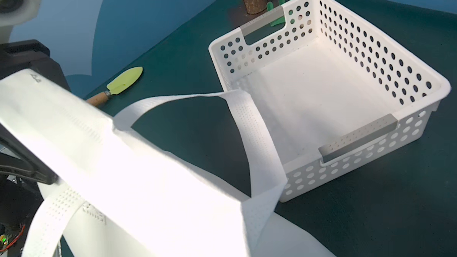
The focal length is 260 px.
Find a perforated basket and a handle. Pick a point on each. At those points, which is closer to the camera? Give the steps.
Perforated basket: pixel (347, 96), depth ≈ 39.9 cm
Handle: pixel (379, 127), depth ≈ 26.0 cm
Comparison: 26.0 < 39.9
Answer: handle
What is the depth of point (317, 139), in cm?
37.2
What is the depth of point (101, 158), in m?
0.14
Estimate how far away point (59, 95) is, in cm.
15.9
